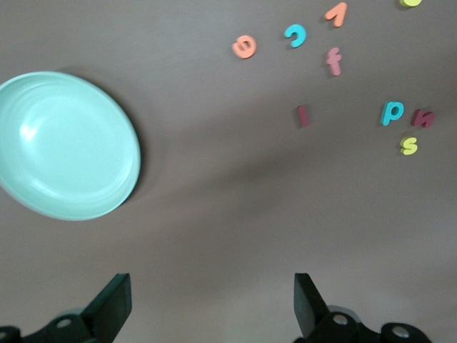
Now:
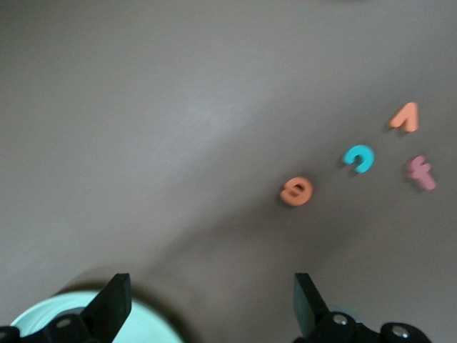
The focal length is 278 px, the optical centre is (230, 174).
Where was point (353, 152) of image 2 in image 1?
[292, 28]
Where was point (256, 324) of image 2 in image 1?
[190, 141]
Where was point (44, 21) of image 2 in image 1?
out of view
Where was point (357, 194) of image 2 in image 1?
[286, 63]
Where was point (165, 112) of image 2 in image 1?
out of view
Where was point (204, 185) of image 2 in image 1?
[177, 19]
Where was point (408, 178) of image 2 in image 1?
[325, 63]
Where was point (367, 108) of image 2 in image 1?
out of view
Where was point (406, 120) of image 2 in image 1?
[336, 16]
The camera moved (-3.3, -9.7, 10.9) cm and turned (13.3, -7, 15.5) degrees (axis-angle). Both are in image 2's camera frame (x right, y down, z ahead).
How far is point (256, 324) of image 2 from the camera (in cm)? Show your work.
In image 1: (190, 141)
Lens distortion: small
Corrected for the turn = (190, 141) rotated by (-13.3, 7, -15.5) degrees = (225, 212)
Shift in y = 212 - 324 = -112 px
Pixels from centre = 212 - 174 = 38 px
Depth = (focal length * move down - pixels from centre * move ahead) / shift = (278 * (-9.7) - 38 * 10.9) / (-112) = (-2696.6 - 414.2) / (-112) = -3110.8 / (-112) = 27.8 cm
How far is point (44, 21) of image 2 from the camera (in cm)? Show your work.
In image 1: out of view, so can't triangulate
Depth by eye: about 24.5 cm
